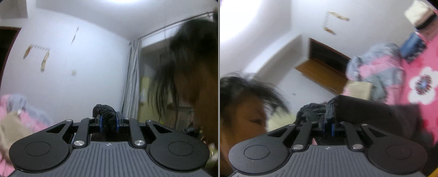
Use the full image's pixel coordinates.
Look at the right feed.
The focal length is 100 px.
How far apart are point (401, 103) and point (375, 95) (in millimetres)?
190

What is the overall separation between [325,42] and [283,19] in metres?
1.184

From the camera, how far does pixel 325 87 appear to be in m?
2.456

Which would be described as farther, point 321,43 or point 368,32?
point 321,43

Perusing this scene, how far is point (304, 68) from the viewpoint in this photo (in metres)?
2.550

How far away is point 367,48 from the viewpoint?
1.767m

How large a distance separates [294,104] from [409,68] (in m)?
2.420

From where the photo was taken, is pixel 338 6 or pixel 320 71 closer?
pixel 338 6

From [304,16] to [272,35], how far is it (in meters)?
0.850

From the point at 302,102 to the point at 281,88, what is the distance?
2.237 ft

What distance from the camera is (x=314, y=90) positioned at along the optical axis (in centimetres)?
265.3

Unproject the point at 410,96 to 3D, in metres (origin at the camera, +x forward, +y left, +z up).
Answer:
(0.460, -0.485, -0.017)

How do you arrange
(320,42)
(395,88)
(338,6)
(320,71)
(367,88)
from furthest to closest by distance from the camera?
1. (320,71)
2. (320,42)
3. (338,6)
4. (367,88)
5. (395,88)

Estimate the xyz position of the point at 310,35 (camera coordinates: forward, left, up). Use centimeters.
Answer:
(215.8, 41.1, 141.8)

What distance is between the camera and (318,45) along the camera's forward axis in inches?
92.16

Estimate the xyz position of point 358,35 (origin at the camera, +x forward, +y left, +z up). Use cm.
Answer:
(162.6, -57.1, 109.2)

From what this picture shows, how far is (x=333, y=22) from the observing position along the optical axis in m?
1.646

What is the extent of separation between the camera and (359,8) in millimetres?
1165

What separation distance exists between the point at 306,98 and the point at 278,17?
2115 mm

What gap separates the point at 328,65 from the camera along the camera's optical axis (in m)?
2.787

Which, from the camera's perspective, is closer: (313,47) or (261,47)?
(261,47)

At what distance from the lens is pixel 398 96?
1.772ft

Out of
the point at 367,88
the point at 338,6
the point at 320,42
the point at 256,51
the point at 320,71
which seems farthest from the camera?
the point at 320,71
